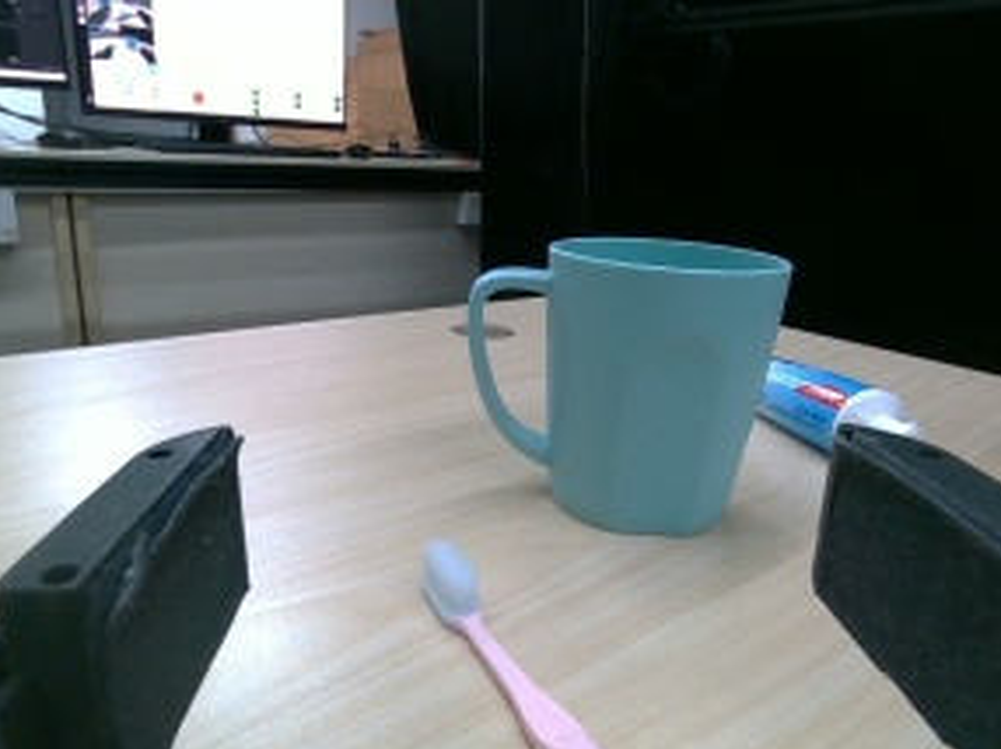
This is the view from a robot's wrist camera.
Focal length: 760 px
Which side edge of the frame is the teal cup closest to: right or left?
right

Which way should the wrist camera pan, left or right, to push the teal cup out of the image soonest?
left

